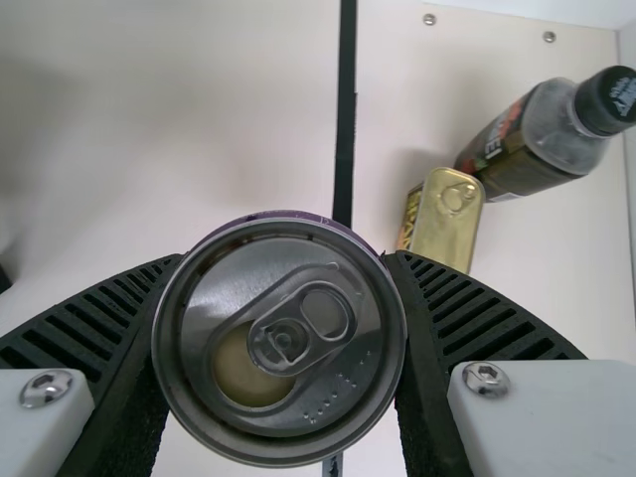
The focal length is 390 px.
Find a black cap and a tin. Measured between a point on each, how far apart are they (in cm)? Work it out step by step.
Black cap: at (608, 100), depth: about 23.4 cm
Tin: at (444, 230), depth: about 33.4 cm
Gap across the image: about 10.2 cm
Depth gap = 33.4 - 23.4 = 10.0 cm
Distance = sqrt(gap across the image^2 + depth gap^2) = sqrt(10.2^2 + 10.0^2) = 14.3 cm
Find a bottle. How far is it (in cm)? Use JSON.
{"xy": [521, 149], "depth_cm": 28.2}
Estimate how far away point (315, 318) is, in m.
0.084
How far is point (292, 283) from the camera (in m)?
0.084
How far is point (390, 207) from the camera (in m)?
0.379
